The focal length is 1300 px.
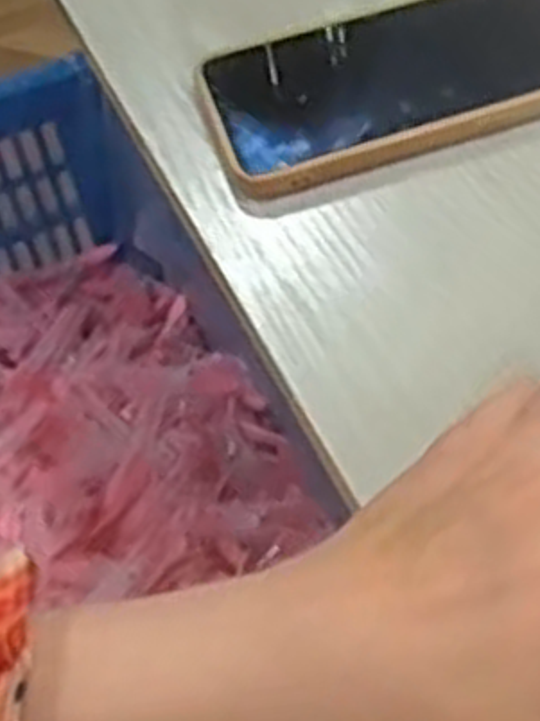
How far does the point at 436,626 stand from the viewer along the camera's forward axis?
0.321 m

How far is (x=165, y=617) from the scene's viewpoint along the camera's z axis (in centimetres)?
34.6

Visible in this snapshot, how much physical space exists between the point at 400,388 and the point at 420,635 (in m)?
0.114

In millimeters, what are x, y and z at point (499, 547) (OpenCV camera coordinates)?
(57, 46, 326)

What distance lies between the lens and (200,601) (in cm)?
34.7

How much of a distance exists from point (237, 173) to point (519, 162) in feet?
0.337

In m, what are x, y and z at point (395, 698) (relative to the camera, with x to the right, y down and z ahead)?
(0.030, 0.078, 0.319)

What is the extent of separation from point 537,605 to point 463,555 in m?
0.022

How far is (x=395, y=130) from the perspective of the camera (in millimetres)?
469

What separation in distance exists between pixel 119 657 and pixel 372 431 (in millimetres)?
110

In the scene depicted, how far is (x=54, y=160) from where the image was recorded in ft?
3.600

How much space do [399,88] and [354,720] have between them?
0.252m

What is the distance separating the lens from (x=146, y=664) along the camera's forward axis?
33.5 cm

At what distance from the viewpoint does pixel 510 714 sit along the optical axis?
0.319m

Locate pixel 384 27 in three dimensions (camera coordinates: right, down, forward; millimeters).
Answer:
(45, -133, 510)

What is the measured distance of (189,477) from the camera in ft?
2.699

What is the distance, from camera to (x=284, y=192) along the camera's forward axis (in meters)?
0.465
